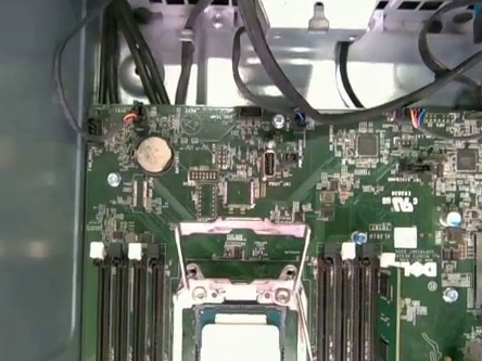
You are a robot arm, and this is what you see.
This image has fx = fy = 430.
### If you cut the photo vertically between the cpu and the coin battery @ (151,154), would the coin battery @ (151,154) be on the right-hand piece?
No.

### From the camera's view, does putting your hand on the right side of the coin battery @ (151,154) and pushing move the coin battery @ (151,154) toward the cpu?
No.

